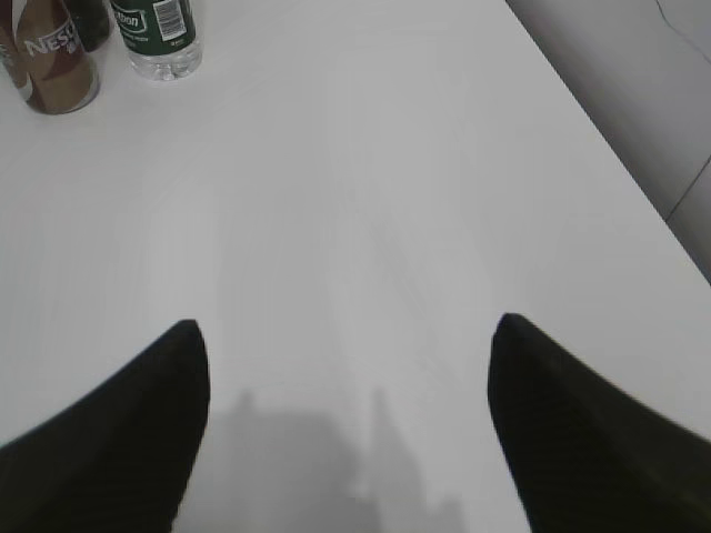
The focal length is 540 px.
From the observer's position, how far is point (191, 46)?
17.99 inches

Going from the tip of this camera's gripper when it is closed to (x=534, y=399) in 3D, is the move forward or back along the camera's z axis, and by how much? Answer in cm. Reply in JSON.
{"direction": "back", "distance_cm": 2.5}

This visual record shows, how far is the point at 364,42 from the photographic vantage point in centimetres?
49.8

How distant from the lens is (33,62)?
0.393m

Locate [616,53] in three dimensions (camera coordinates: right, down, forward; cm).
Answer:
(23.1, -17.2, 49.2)

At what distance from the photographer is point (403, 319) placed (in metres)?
0.334

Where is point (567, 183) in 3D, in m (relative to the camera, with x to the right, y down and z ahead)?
(0.154, -0.046, 0.403)

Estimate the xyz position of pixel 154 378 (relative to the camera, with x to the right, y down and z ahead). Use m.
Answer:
(-0.034, 0.022, 0.093)

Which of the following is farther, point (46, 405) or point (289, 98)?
point (289, 98)

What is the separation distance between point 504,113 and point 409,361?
9.26 inches

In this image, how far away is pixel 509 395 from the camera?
10.8cm

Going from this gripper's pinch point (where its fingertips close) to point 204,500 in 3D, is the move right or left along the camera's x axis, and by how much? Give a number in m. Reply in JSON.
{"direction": "left", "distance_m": 0.075}

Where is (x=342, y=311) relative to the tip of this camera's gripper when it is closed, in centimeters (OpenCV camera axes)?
(-0.8, 1.5, 21.5)

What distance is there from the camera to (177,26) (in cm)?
43.6

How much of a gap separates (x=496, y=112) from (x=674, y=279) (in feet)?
0.603

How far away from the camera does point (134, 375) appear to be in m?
0.093

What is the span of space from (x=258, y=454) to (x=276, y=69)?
0.322m

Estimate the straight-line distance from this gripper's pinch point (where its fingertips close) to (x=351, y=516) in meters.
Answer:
0.184

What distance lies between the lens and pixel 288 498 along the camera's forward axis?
27.4cm

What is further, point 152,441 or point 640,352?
point 640,352

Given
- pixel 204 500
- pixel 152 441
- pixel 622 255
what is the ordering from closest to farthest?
pixel 152 441 < pixel 204 500 < pixel 622 255

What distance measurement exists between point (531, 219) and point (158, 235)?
0.256 metres

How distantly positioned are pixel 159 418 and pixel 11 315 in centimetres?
29.2

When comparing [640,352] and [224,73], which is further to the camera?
[224,73]

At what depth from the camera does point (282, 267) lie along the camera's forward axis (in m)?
0.354

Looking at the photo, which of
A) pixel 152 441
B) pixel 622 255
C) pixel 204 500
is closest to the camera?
pixel 152 441

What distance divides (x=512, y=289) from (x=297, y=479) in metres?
0.173
